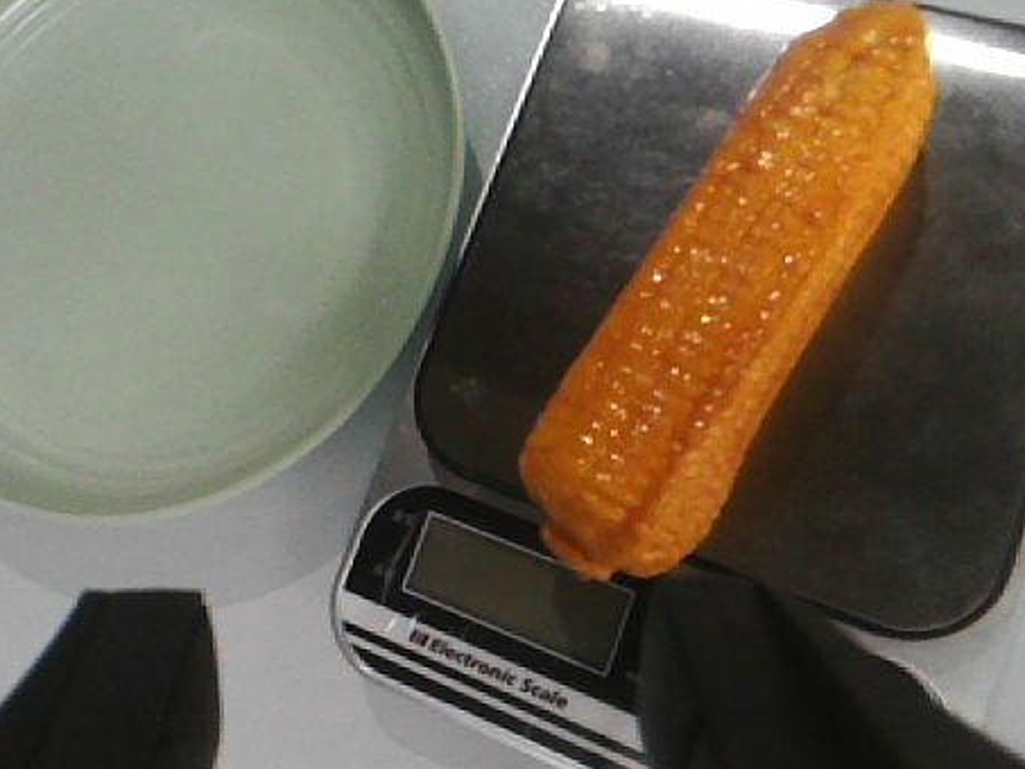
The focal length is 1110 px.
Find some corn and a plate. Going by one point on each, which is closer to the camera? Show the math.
Corn: pixel (632, 455), depth ~ 22.0 cm
Plate: pixel (154, 175), depth ~ 34.5 cm
Depths: 22.0 < 34.5
Closer: corn
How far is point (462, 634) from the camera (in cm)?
27.6
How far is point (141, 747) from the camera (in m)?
0.090
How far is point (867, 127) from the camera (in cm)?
22.4
